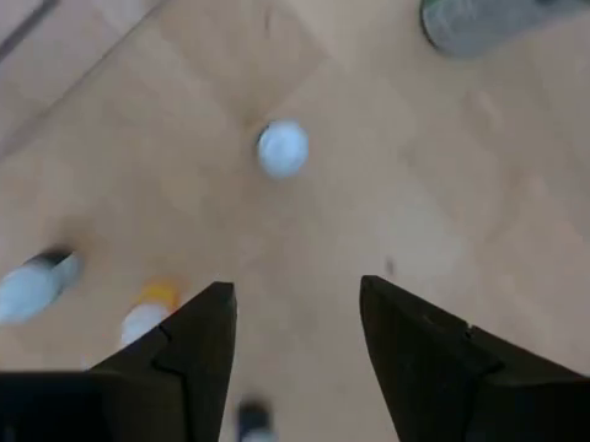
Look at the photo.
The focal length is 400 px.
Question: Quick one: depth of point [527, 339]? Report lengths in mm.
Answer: That's 216 mm.

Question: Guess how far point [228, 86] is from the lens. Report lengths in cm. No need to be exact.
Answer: Looks like 16 cm.

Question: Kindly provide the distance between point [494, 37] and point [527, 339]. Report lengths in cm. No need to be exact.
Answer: 15 cm or so.

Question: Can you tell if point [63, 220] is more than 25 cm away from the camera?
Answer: no

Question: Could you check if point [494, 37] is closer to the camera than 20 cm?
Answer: yes

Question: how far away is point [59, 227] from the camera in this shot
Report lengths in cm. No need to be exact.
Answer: Its depth is about 16 cm.

